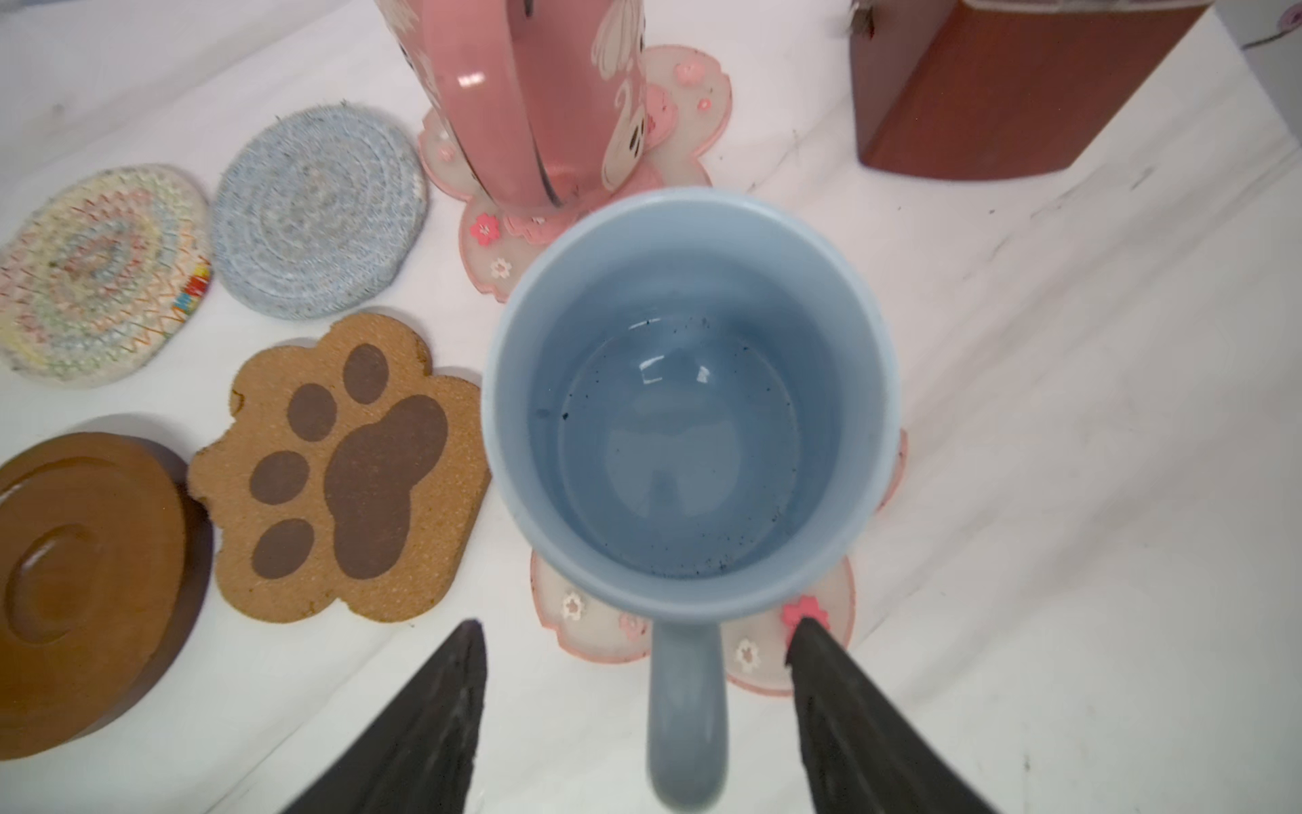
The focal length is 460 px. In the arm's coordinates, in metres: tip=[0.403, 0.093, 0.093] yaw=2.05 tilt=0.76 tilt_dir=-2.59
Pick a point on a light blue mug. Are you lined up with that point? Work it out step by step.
Light blue mug: at (677, 436)
Where the gripper would land if lowered straight down: (644, 595)
Offset right in the picture ~ 0.014 m
Offset up in the picture ~ 0.055 m
Picture right, in the arm's axes = (cos(yaw), sin(yaw)) = (cos(2.05), sin(2.05)) = (-0.461, 0.887)
Picture up, in the arm's axes = (-sin(yaw), cos(yaw)) = (-0.887, -0.461)
Move = offset right * picture right + offset up * picture up = 0.014 * (-0.461, 0.887) + 0.055 * (-0.887, -0.461) = (-0.055, -0.013) m
Target = tip + move = (0.403, 0.093) + (-0.055, -0.013) = (0.348, 0.080) m
Length of the move = sqrt((-0.055)**2 + (-0.013)**2) = 0.057 m
Lined up (within 0.02 m)? 0.057 >= 0.02, so no
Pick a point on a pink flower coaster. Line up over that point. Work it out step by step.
Pink flower coaster: at (599, 628)
Where the gripper would land if lowered straight down: (644, 595)
Offset right in the picture ~ -0.017 m
Offset up in the picture ~ -0.010 m
Picture right, in the arm's axes = (cos(yaw), sin(yaw)) = (cos(2.05), sin(2.05)) = (-0.461, 0.887)
Picture up, in the arm's axes = (-sin(yaw), cos(yaw)) = (-0.887, -0.461)
Move = offset right * picture right + offset up * picture up = -0.017 * (-0.461, 0.887) + (-0.010) * (-0.887, -0.461) = (0.017, -0.010) m
Target = tip + move = (0.403, 0.093) + (0.017, -0.010) = (0.420, 0.083) m
Length of the move = sqrt(0.017**2 + (-0.010)**2) = 0.01972 m
Lined up already (within 0.02 m)? 0.01972 < 0.02, so yes
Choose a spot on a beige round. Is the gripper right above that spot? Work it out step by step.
Beige round: at (99, 275)
Where the gripper would land if lowered straight down: (644, 595)
Offset right in the picture ~ -0.253 m
Offset up in the picture ~ 0.131 m
Picture right, in the arm's axes = (cos(yaw), sin(yaw)) = (cos(2.05), sin(2.05)) = (-0.461, 0.887)
Picture up, in the arm's axes = (-sin(yaw), cos(yaw)) = (-0.887, -0.461)
Move = offset right * picture right + offset up * picture up = -0.253 * (-0.461, 0.887) + 0.131 * (-0.887, -0.461) = (0.000, -0.285) m
Target = tip + move = (0.403, 0.093) + (0.000, -0.285) = (0.403, -0.192) m
Length of the move = sqrt(0.000**2 + (-0.285)**2) = 0.285 m
Lined up (within 0.02 m)? 0.285 >= 0.02, so no
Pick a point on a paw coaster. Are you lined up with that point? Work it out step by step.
Paw coaster: at (338, 472)
Where the gripper would land if lowered straight down: (644, 595)
Offset right in the picture ~ -0.121 m
Offset up in the picture ~ 0.044 m
Picture right, in the arm's axes = (cos(yaw), sin(yaw)) = (cos(2.05), sin(2.05)) = (-0.461, 0.887)
Picture up, in the arm's axes = (-sin(yaw), cos(yaw)) = (-0.887, -0.461)
Move = offset right * picture right + offset up * picture up = -0.121 * (-0.461, 0.887) + 0.044 * (-0.887, -0.461) = (0.017, -0.128) m
Target = tip + move = (0.403, 0.093) + (0.017, -0.128) = (0.420, -0.035) m
Length of the move = sqrt(0.017**2 + (-0.128)**2) = 0.129 m
Lined up (within 0.02 m)? 0.129 >= 0.02, so no
